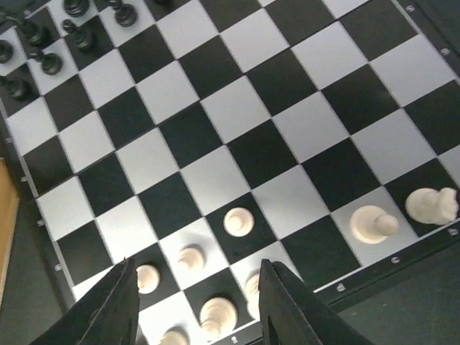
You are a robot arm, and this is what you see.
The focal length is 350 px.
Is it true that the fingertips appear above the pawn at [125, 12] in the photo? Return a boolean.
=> False.
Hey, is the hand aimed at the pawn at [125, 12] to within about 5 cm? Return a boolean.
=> false
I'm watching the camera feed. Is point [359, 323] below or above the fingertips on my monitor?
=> In the image, point [359, 323] is below the fingertips.
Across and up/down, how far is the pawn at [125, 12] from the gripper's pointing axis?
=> Move the gripper 48 mm to the left and 58 mm up.
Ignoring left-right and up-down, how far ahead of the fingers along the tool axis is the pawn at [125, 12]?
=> Roughly 178 mm.
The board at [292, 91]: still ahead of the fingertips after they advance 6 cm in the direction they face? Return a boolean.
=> true
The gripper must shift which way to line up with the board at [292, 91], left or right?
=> I'm going with right.
